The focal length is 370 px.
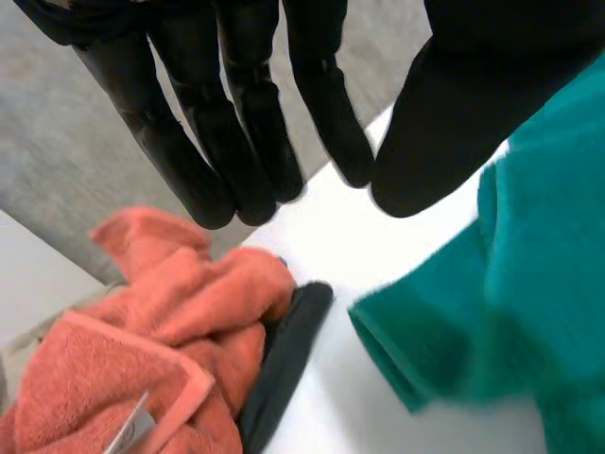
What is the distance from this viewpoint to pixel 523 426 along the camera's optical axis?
187 millimetres

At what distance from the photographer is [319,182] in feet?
2.075

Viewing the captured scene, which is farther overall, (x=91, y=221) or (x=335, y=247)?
(x=91, y=221)

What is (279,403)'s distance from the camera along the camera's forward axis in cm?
30.1

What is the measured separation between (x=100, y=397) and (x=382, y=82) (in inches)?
24.73

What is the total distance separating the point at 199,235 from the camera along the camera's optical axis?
47.2 centimetres

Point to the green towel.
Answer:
[530, 284]

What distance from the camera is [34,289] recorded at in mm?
528

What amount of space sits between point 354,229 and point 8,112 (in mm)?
524

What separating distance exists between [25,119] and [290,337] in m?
0.519

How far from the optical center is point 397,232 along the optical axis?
37.7 centimetres

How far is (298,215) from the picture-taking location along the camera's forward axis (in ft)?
1.930

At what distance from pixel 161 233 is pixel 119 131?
9.90 inches

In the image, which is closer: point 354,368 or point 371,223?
point 354,368

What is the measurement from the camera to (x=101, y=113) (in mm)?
564

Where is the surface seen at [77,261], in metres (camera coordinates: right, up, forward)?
(-0.379, -0.053, 0.620)

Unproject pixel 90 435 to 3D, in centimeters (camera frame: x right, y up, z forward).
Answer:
(-13.6, -13.1, 23.5)

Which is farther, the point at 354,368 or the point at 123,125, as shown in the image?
the point at 123,125
